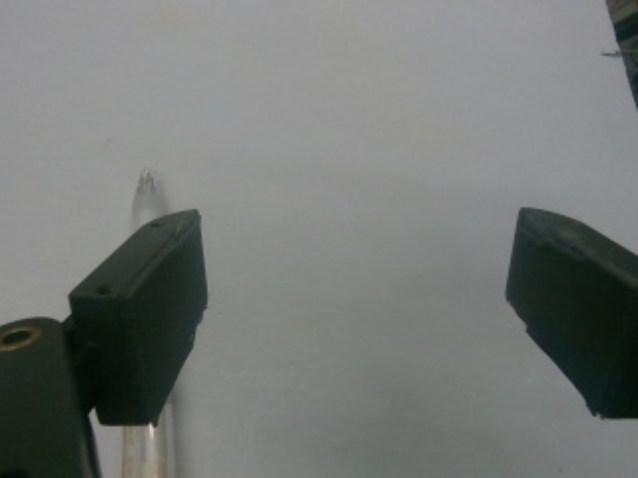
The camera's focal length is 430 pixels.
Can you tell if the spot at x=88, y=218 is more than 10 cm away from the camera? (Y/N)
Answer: Y
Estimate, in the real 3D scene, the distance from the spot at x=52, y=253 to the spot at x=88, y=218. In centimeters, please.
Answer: The 3D distance between the spot at x=52, y=253 and the spot at x=88, y=218 comes to 1.9 cm.
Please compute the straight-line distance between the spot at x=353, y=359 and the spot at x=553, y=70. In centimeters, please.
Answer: The distance from the spot at x=353, y=359 to the spot at x=553, y=70 is 19.2 cm.
